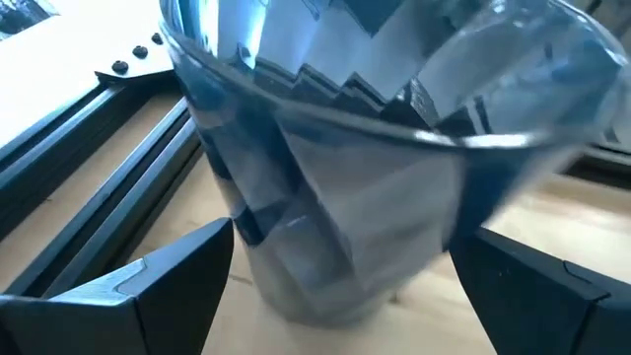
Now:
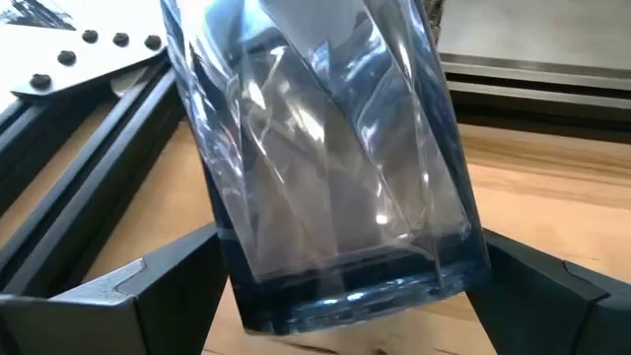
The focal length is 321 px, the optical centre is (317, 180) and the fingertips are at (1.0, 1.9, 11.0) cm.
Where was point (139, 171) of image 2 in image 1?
[192, 158]
